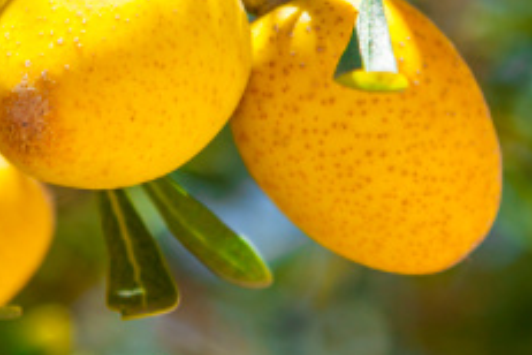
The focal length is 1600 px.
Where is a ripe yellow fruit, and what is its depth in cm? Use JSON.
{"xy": [369, 139], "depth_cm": 15.4}
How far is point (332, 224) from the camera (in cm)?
15.7
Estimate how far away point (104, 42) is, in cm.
14.4
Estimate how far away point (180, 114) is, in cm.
14.5
